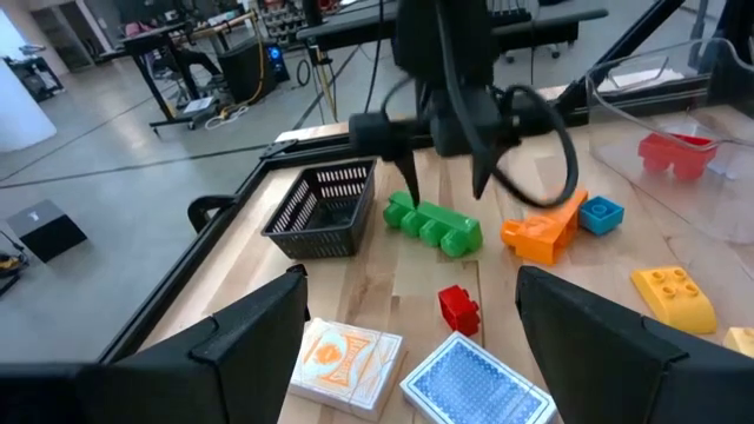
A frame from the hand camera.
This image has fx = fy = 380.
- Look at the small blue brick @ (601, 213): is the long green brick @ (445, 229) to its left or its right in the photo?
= left
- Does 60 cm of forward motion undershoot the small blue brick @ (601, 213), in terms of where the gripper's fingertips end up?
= No
